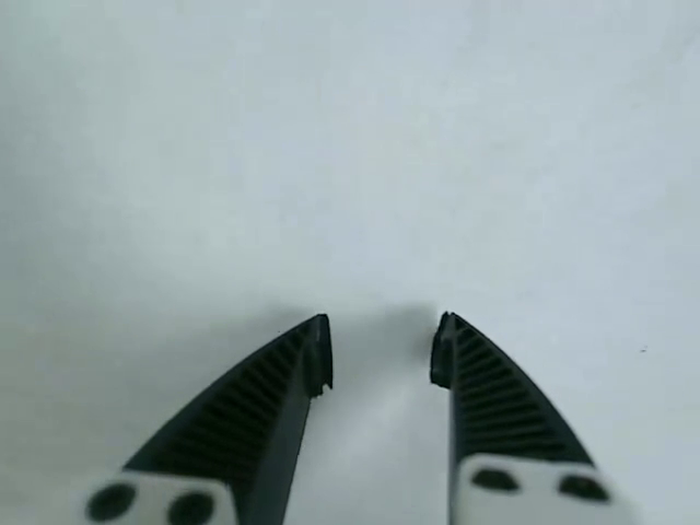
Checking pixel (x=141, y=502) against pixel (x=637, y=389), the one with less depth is pixel (x=141, y=502).
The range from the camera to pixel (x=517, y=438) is 8.7 cm.
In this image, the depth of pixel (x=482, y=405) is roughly 9.5 cm.
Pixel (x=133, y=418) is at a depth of 14.4 cm.
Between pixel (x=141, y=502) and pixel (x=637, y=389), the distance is 15.0 cm.
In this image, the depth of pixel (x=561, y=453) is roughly 8.3 cm.
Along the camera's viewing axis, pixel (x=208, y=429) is 8.9 cm out.
